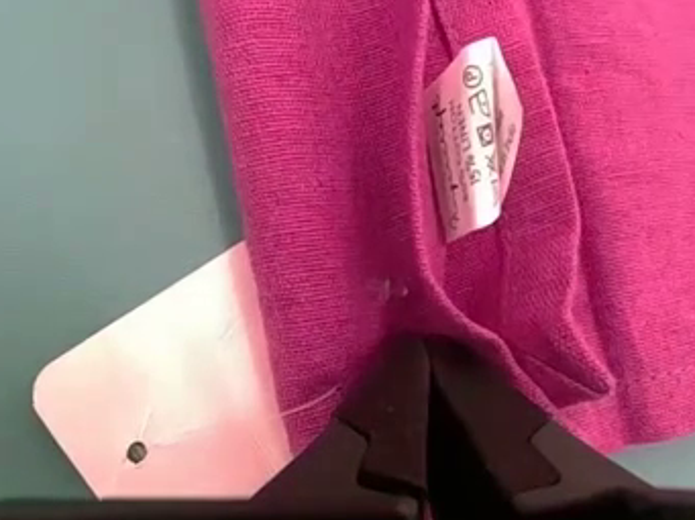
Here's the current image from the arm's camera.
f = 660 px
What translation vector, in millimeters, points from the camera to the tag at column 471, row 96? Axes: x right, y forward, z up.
(22, 123, 29)
